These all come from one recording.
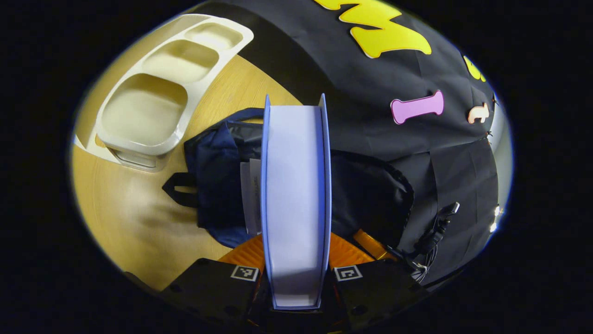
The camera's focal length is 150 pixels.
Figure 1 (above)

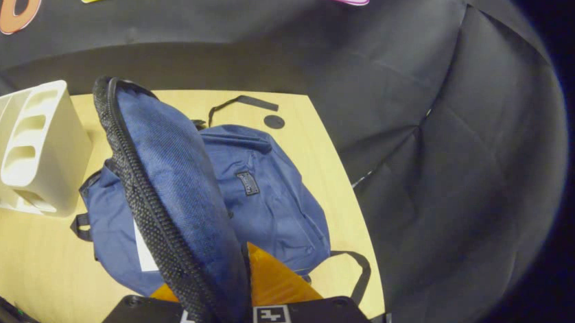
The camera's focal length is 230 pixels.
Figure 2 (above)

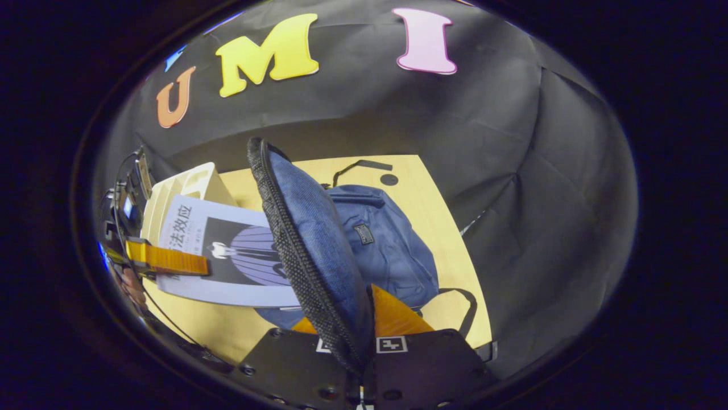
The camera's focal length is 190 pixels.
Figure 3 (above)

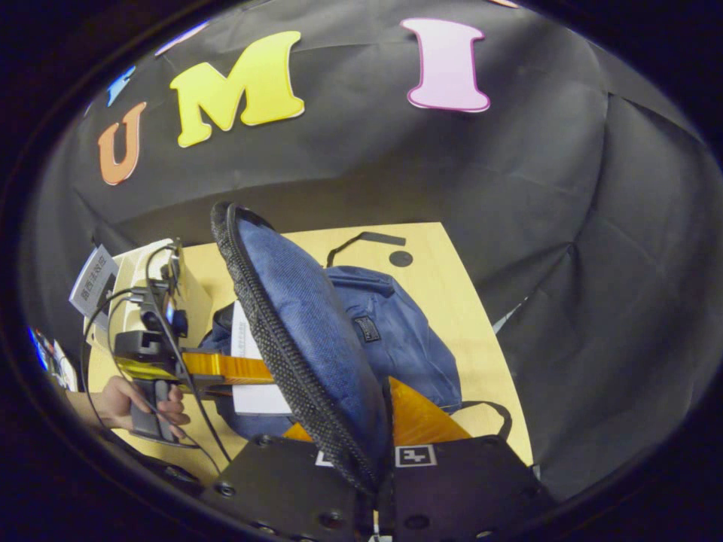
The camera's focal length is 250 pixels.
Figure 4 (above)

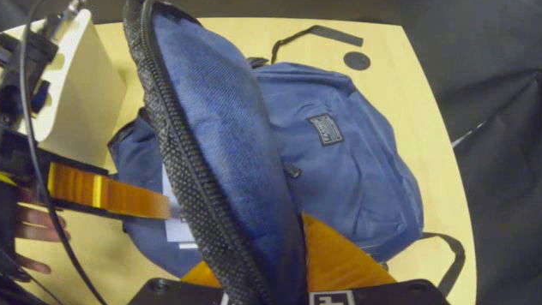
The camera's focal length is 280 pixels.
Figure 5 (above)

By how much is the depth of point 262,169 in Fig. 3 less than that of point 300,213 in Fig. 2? 303 mm
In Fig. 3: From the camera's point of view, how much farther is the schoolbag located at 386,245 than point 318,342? 316 mm
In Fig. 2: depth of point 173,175 74 mm
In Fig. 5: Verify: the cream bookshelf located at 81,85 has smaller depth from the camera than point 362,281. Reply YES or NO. NO
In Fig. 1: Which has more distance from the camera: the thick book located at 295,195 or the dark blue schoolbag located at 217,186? the dark blue schoolbag
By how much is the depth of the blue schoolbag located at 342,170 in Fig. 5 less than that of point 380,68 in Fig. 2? 248 mm
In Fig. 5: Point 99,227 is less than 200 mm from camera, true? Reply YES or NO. NO
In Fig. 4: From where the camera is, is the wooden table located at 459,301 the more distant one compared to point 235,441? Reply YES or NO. YES
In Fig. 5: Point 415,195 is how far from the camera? 338 mm
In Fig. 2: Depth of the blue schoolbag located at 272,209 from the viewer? 377 mm
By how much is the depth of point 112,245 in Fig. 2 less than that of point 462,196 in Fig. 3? 501 mm
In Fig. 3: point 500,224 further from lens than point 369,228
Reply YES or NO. YES
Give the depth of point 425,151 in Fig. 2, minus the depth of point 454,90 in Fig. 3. 327 mm
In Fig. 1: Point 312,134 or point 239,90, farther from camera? point 239,90
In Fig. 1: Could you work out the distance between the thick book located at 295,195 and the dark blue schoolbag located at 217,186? 199 mm
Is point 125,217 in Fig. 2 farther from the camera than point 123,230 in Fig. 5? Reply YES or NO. NO
